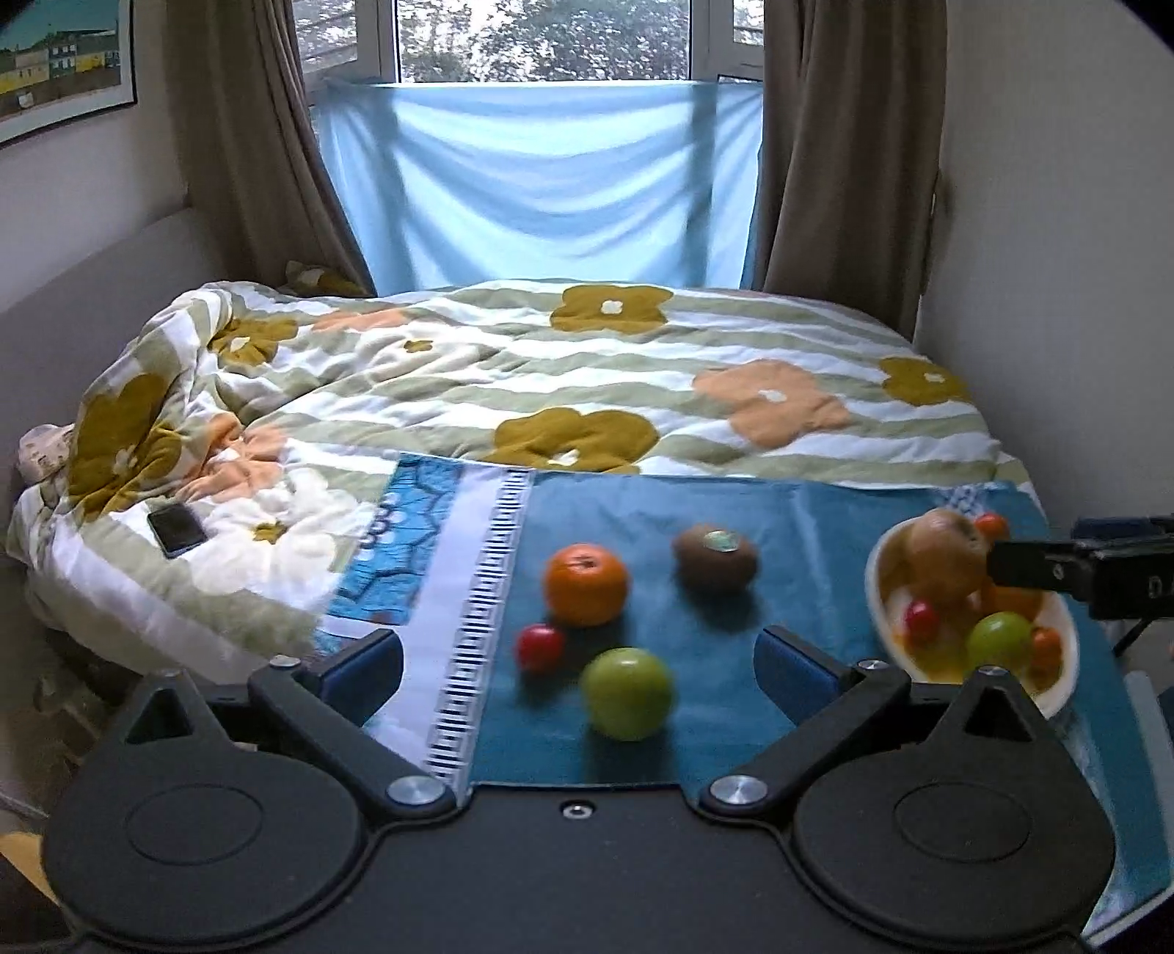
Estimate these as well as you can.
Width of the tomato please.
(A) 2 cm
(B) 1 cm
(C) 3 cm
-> C
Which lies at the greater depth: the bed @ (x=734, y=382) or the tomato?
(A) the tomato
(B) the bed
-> B
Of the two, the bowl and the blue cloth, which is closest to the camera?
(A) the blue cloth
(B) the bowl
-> A
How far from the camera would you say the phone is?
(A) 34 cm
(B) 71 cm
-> B
